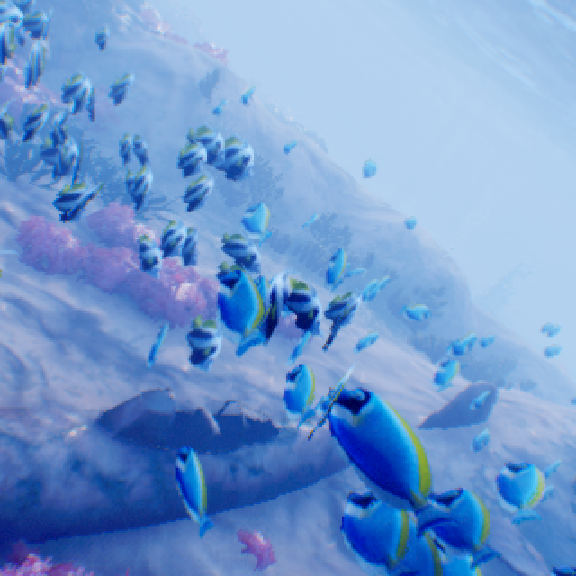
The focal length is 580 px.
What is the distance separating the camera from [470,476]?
32.2 feet

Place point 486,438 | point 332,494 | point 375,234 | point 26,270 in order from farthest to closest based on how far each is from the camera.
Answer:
1. point 375,234
2. point 486,438
3. point 26,270
4. point 332,494

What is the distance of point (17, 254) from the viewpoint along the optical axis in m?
9.42

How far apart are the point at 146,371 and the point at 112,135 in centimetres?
930

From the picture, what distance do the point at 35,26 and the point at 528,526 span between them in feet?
34.6

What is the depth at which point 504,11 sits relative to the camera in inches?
1009

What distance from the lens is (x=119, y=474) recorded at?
6496 millimetres

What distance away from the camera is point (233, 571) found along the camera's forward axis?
7.00 metres

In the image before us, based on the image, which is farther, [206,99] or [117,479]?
[206,99]

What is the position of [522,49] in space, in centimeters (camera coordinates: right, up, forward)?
(1239, 1263, 2892)

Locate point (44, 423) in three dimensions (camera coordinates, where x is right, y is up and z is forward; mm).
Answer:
(-2544, -1377, 6254)

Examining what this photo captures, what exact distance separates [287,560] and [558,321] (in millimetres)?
80055

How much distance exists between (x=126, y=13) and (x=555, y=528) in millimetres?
18242

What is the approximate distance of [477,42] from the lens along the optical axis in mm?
34338

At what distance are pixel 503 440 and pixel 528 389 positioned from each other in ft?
30.5

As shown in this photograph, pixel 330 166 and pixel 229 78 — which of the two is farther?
pixel 330 166

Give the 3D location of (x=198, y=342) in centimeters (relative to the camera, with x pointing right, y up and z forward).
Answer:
(-95, -55, 630)

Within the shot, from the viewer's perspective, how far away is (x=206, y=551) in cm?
701

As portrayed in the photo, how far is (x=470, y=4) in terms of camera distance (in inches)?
1119

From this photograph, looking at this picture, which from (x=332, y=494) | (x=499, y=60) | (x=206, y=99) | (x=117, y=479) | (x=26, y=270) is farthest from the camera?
(x=499, y=60)

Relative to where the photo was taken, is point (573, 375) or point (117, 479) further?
point (573, 375)

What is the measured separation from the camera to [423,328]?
58.1 ft

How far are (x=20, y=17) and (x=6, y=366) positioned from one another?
15.3 feet
